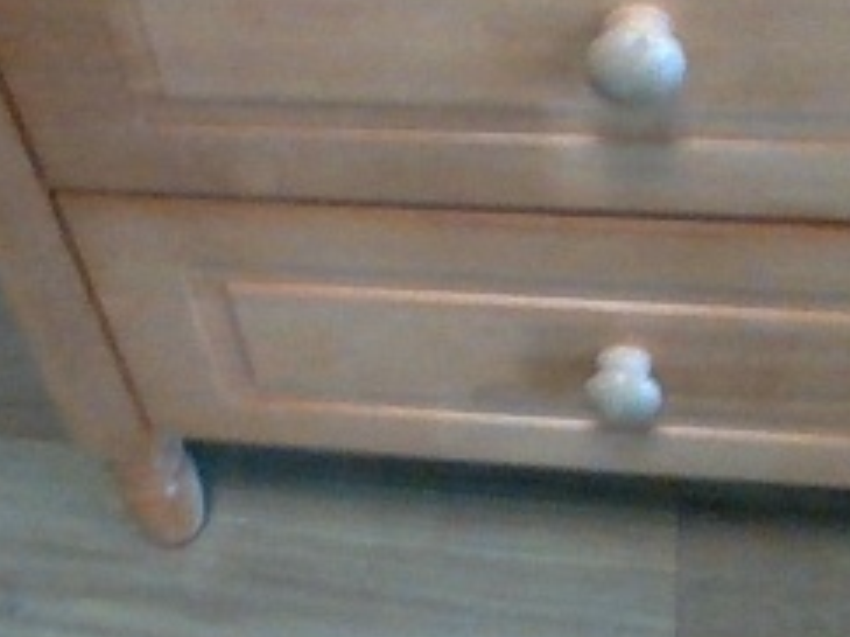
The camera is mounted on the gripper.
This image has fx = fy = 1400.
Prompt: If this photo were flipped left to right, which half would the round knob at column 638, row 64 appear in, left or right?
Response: left

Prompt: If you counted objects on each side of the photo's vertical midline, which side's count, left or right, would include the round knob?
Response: right

